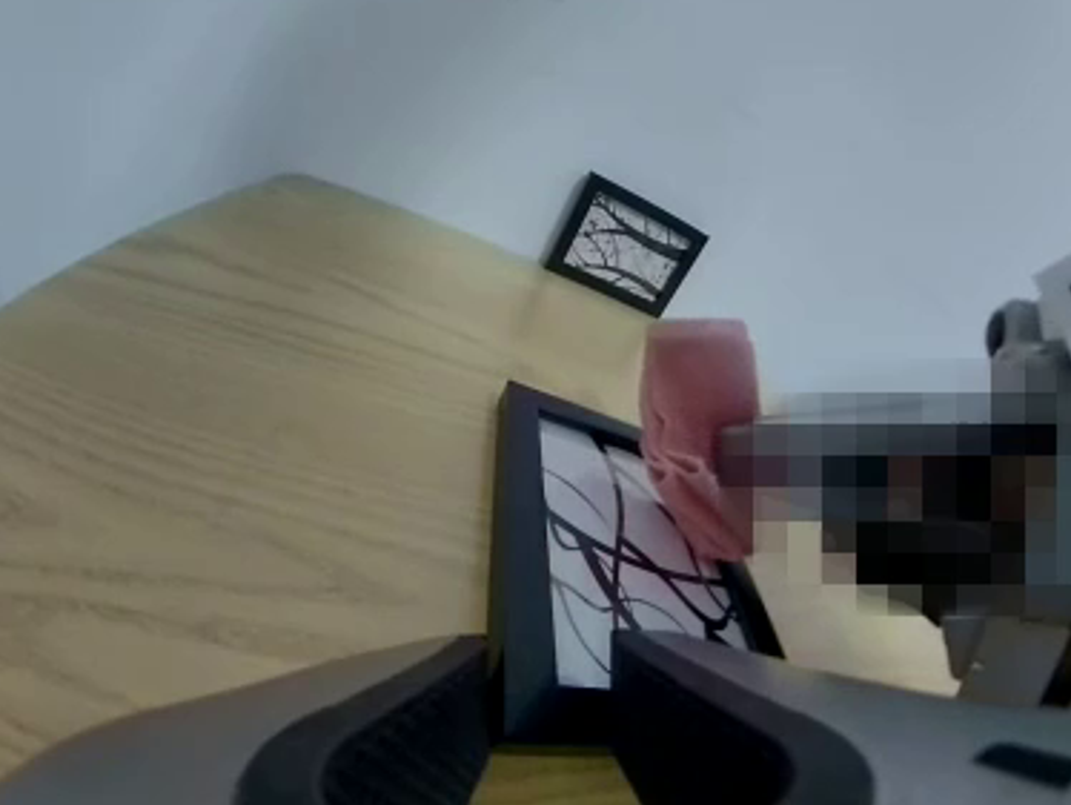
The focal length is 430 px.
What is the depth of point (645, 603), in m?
0.140
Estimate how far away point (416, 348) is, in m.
0.216
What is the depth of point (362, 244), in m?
0.292
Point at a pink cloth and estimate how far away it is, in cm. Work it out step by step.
Location: (700, 362)
Edges: (700, 322), (700, 551)
Apparent span = 551 - 322 = 229 px
True span ~ 9.6 cm
Distance from the camera = focal length * true span / apparent span = 430 * 9.6 / 229 = 18.0 cm
